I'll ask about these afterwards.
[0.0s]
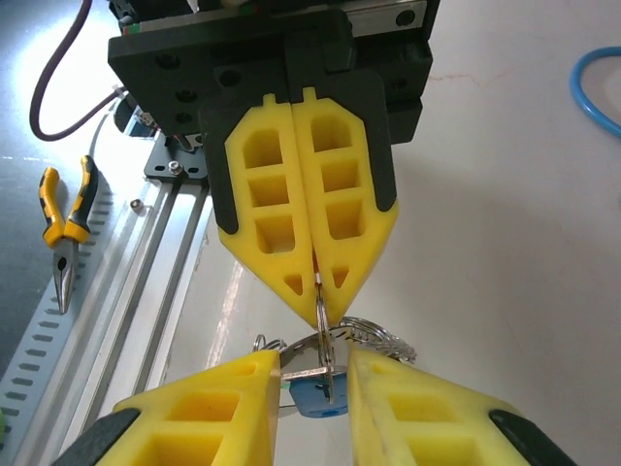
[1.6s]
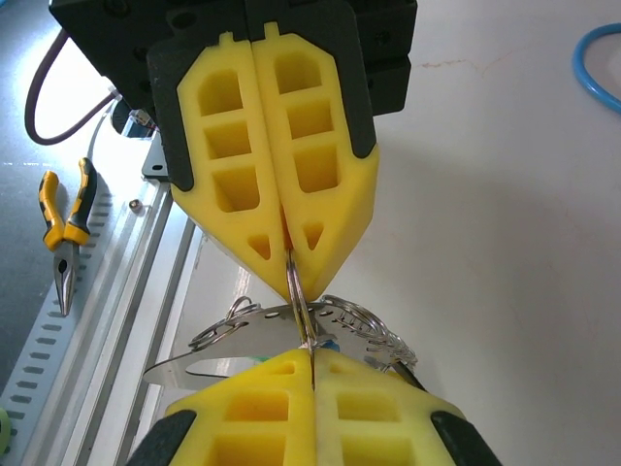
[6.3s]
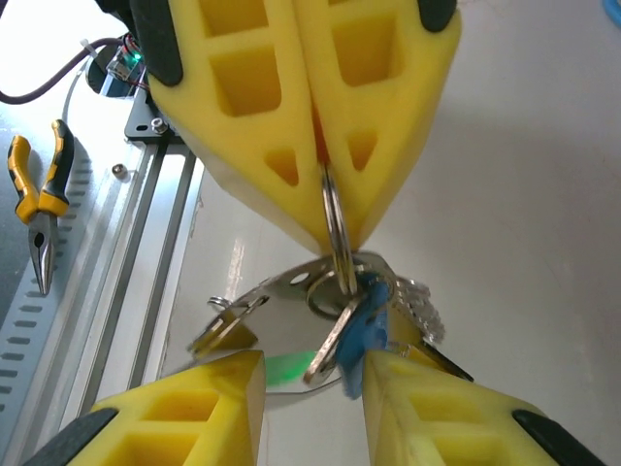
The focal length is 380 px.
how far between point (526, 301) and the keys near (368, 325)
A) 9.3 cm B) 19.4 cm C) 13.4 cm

B) 19.4 cm

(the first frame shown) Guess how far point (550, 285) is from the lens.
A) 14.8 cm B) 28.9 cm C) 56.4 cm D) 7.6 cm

B) 28.9 cm

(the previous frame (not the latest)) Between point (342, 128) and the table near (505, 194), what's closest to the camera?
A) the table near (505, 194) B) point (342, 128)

B) point (342, 128)

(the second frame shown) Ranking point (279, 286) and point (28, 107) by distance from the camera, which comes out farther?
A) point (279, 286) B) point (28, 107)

B) point (28, 107)

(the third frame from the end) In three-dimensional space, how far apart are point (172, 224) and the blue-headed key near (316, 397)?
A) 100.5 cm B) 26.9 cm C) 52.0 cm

B) 26.9 cm

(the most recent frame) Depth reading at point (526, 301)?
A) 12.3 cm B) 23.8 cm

B) 23.8 cm

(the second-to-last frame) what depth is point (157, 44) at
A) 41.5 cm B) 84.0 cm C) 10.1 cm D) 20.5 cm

C) 10.1 cm

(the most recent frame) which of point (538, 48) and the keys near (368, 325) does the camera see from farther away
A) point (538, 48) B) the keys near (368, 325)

A) point (538, 48)

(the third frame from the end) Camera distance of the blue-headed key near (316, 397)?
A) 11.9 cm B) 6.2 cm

A) 11.9 cm

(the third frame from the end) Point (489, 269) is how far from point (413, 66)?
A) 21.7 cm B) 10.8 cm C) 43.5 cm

A) 21.7 cm

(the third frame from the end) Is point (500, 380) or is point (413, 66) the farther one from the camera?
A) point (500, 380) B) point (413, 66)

A) point (500, 380)

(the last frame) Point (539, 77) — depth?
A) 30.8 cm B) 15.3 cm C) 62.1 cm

A) 30.8 cm

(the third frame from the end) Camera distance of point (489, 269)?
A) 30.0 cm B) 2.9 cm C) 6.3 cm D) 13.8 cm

A) 30.0 cm

